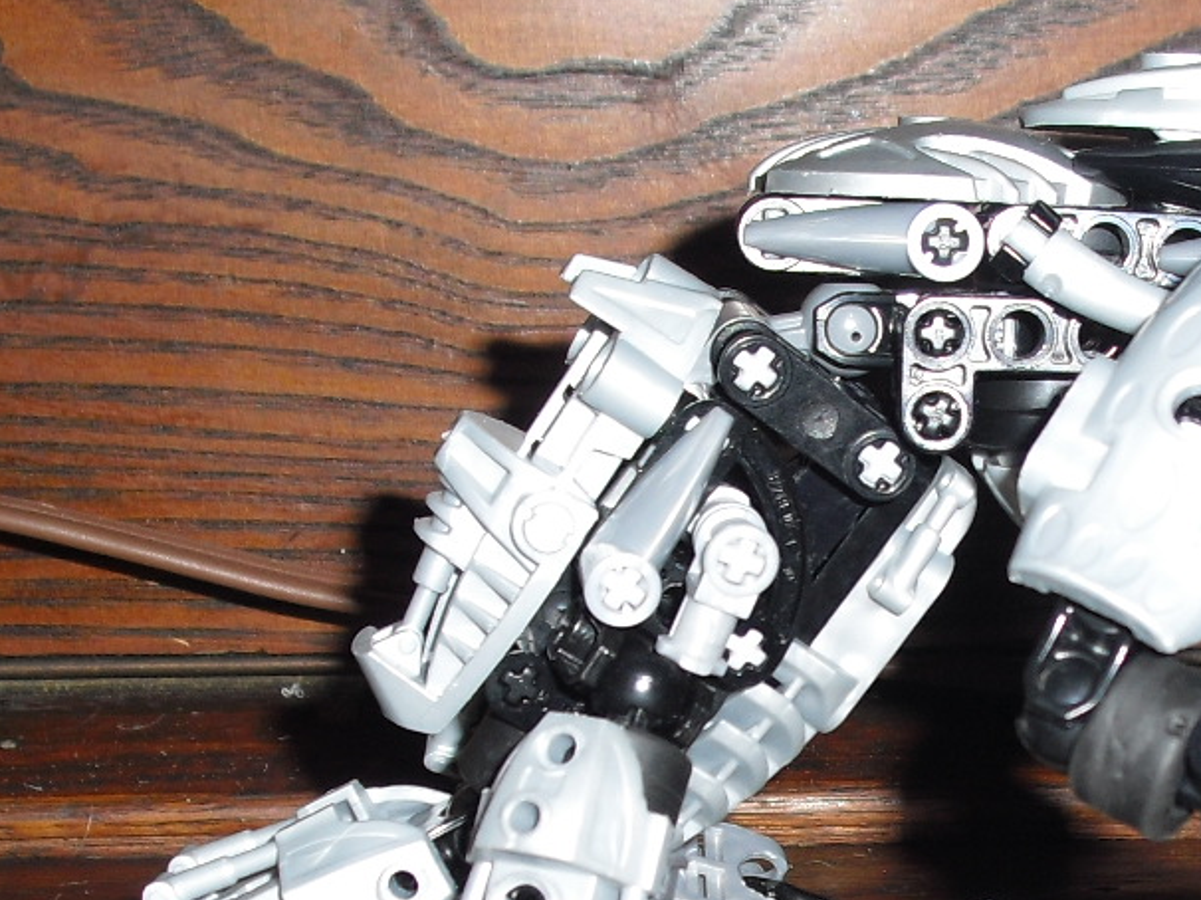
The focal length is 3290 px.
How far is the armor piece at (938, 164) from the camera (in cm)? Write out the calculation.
Edges: (750, 176), (1122, 192)
Real size ≈ 3.7 cm
Size in pixels = √((1122 - 750)² + (192 - 176)²) = 372 px
Distance = focal length × real size / size in pixels = 3290 × 3.7 / 372 = 32.7 cm
